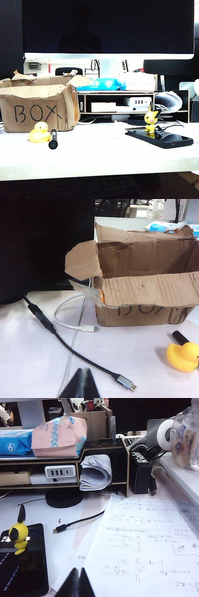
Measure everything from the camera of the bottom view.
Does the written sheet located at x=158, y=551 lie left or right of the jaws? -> The side of the gripper that the written sheet located at x=158, y=551 is on is the right.
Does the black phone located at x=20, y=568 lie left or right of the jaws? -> The side of the gripper that the black phone located at x=20, y=568 is on is the left.
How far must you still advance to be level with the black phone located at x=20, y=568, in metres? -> For the fingertips to be even with the black phone located at x=20, y=568, the arm must advance 0.127 m.
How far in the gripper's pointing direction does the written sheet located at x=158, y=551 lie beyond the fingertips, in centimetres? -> The fingertips would come level with the written sheet located at x=158, y=551 after a forward move of 16.6 cm.
